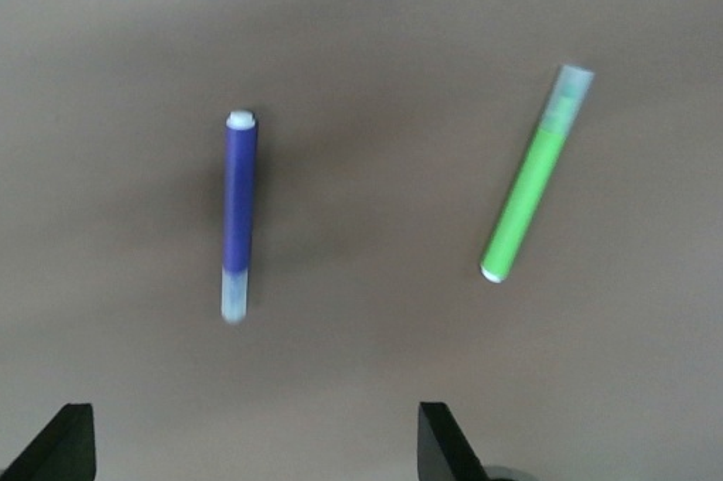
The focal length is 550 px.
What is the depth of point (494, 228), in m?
0.33
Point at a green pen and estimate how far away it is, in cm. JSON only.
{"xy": [531, 186], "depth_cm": 30.6}
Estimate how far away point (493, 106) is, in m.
0.29
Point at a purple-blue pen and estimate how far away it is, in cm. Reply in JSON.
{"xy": [238, 218], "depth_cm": 31.3}
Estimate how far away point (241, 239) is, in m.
0.32
